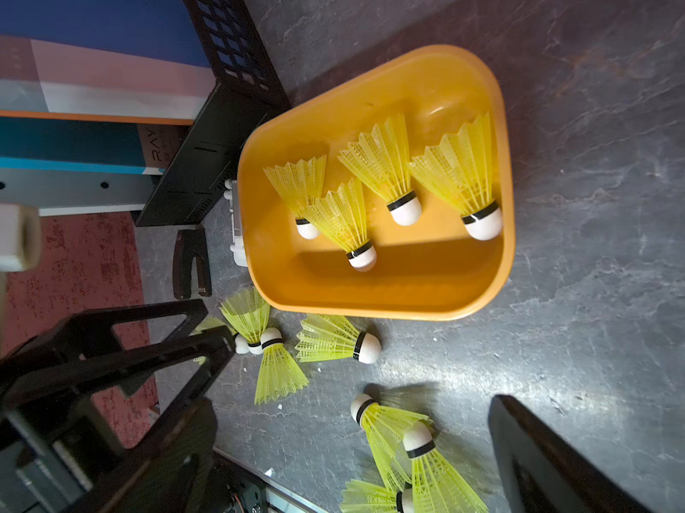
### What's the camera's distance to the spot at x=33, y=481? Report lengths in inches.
4.3 inches

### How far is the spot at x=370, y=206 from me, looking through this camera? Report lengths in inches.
11.1 inches

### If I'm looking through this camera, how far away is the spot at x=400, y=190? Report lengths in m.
0.234 meters

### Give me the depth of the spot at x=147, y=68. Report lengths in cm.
26.3 centimeters

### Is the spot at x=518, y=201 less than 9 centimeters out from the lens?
no

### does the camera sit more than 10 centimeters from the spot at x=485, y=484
yes

